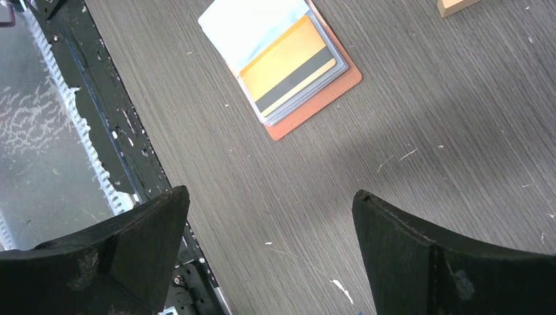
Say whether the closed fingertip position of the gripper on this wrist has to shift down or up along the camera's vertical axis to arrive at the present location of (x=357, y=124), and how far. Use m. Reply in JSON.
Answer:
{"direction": "up", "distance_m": 0.051}

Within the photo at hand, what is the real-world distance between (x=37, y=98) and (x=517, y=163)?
0.64 meters

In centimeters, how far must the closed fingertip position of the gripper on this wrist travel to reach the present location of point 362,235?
5.0

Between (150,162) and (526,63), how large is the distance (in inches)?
15.47

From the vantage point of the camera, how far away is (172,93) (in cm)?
34.4

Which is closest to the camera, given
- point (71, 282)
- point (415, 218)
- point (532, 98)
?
point (71, 282)

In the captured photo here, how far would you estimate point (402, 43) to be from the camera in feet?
0.76

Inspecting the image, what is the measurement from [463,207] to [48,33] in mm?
582

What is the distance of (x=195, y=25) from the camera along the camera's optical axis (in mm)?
316

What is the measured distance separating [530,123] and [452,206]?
0.263ft

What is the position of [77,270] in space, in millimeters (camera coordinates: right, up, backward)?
(-47, -26, -66)

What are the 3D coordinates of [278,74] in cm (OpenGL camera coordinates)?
(0.4, 8.1, -26.6)

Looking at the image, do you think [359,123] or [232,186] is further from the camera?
[232,186]

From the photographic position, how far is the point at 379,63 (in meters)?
0.24

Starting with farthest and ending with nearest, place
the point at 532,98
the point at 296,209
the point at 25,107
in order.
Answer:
the point at 25,107, the point at 296,209, the point at 532,98

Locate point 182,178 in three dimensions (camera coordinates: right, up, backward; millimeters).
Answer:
(-115, -22, -356)

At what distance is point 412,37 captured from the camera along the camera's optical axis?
0.23 metres

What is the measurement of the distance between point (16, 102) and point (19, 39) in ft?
0.35

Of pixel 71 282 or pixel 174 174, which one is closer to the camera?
pixel 71 282

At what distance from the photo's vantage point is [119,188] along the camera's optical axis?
1.333 feet

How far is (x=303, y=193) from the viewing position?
0.943ft

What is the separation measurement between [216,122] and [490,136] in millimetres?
255

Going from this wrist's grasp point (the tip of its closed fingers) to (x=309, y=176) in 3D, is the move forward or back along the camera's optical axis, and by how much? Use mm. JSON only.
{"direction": "forward", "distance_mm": 133}

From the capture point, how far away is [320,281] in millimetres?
293

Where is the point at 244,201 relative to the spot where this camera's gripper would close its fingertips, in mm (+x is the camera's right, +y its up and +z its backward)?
(-30, -27, -170)

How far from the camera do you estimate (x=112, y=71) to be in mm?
384

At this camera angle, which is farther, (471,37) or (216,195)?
(216,195)
